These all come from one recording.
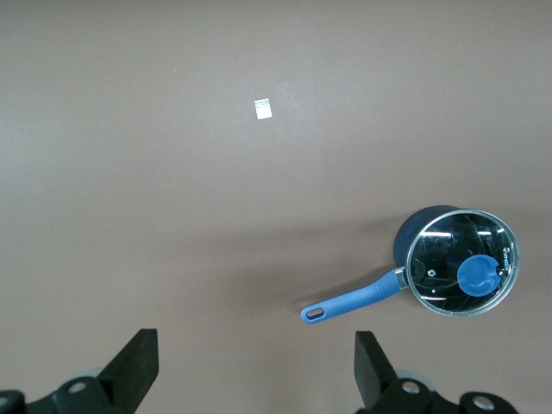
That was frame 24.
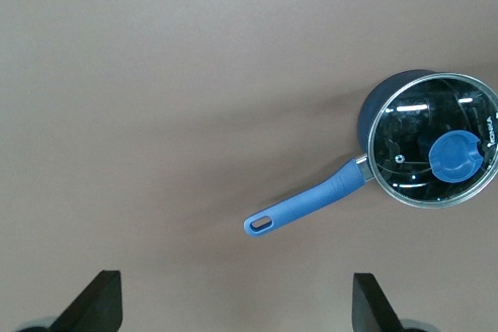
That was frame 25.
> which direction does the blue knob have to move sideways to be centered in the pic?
left
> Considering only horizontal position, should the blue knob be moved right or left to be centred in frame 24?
left
